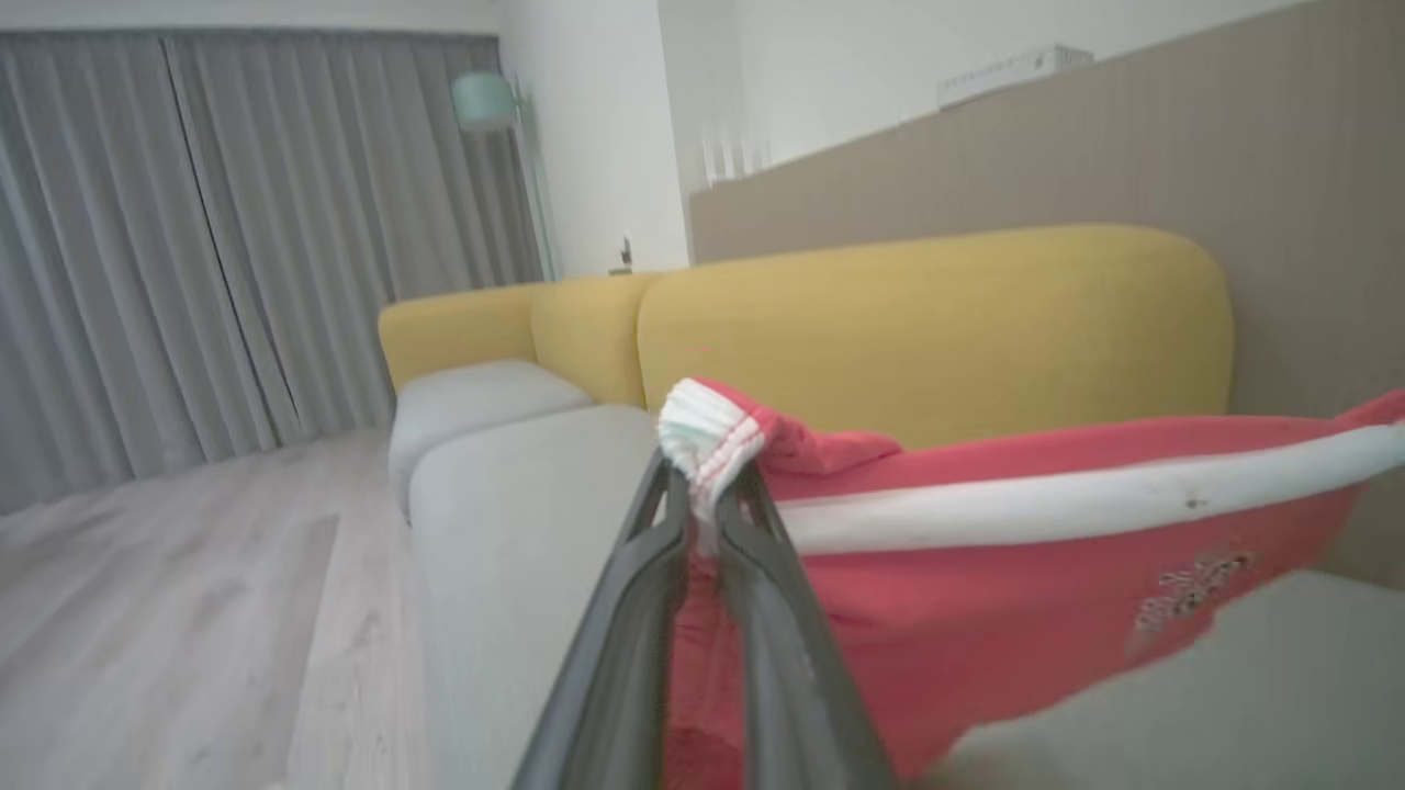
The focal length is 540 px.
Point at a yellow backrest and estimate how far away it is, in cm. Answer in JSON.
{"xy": [933, 328], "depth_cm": 63.5}
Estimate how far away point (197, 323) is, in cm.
253.1
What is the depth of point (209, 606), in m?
1.311
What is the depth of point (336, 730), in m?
0.884
